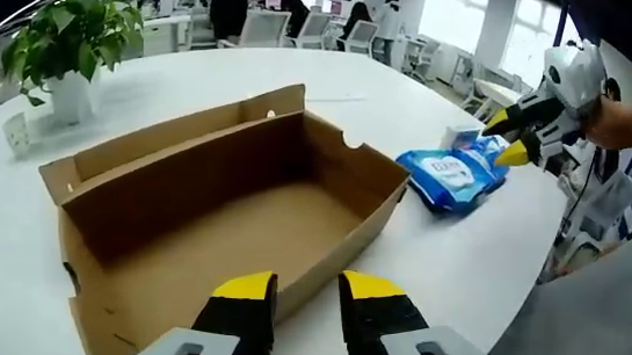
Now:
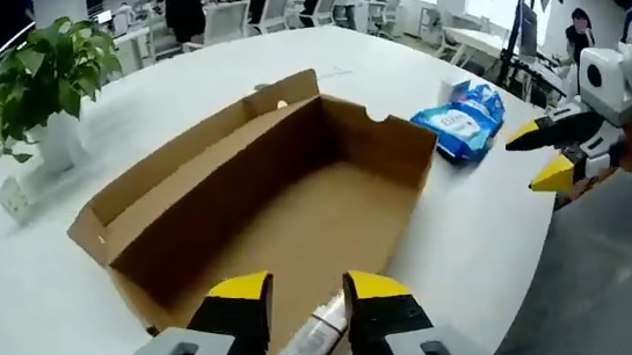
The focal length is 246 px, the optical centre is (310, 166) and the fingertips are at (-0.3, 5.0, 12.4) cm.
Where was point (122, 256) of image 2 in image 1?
[74, 202]
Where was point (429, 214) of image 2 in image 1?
[388, 253]
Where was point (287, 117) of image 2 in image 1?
[262, 123]
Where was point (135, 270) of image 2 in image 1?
[81, 217]
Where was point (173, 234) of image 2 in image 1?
[125, 199]
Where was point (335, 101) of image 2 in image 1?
[316, 120]
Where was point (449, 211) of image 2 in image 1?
[413, 257]
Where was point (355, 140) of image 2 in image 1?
[328, 164]
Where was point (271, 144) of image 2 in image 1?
[240, 145]
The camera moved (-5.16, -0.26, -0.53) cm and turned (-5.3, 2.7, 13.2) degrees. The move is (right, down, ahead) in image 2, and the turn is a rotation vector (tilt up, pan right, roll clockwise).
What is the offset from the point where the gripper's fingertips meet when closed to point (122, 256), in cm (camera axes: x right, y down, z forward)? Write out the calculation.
Match in image 1: (74, 202)
Lens distortion: too large to triangulate
Depth by eye ≈ 13.1 cm
Right of the camera ≈ -13.7 cm
Down from the camera ≈ 6.6 cm
Offset = (right, down, depth) - fingertips = (-13.7, 6.6, 13.1) - (-0.3, 5.0, 12.4) = (-13.4, 1.6, 0.7) cm
Between the fingers? no
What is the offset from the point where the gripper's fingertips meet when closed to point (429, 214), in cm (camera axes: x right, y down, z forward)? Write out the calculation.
Match in image 1: (388, 253)
Lens distortion: too large to triangulate
Depth by eye ≈ 26.6 cm
Right of the camera ≈ 14.3 cm
Down from the camera ≈ 5.7 cm
Offset = (right, down, depth) - fingertips = (14.3, 5.7, 26.6) - (-0.3, 5.0, 12.4) = (14.6, 0.7, 14.2) cm
Between the fingers? no
